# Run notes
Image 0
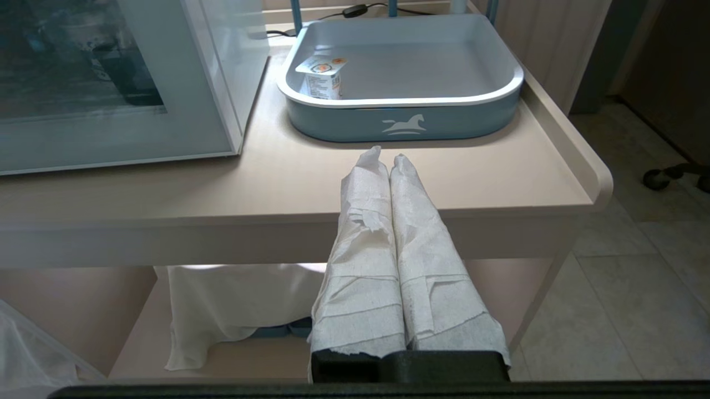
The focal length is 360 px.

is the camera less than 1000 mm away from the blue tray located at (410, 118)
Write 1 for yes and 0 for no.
1
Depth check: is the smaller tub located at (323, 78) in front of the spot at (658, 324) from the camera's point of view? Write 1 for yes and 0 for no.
1
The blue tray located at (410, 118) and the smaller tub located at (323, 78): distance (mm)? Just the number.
141
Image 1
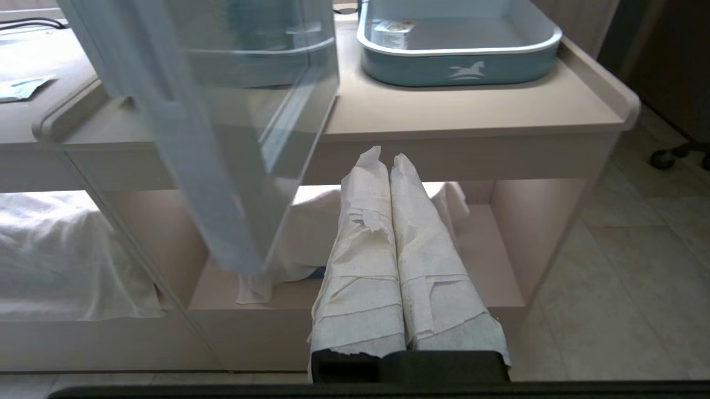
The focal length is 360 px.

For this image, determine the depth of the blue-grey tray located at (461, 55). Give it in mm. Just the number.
570
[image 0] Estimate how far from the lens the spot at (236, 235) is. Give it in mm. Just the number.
428
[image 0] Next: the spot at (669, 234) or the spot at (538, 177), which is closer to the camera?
spot at (538, 177)
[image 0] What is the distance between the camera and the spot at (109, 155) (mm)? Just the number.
455
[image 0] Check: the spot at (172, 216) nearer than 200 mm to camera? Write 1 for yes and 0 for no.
0
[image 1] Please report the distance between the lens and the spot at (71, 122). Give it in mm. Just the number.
570
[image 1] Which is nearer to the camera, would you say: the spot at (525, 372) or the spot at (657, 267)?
spot at (525, 372)
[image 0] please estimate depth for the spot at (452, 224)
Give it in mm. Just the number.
407
